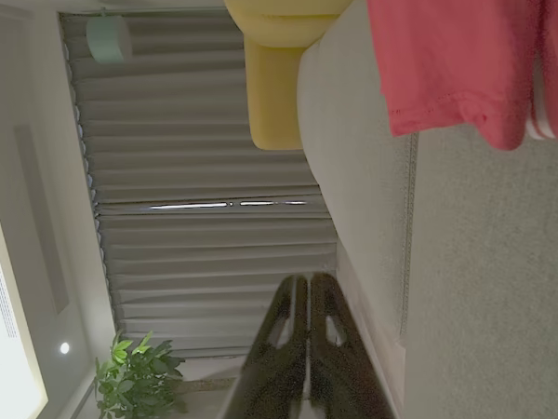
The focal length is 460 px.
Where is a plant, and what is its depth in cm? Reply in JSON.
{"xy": [139, 376], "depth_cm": 335.2}
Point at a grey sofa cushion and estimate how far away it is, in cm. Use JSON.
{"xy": [363, 160], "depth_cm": 67.7}
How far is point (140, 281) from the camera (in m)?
4.027
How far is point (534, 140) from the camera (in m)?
0.196
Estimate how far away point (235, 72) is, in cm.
342.1
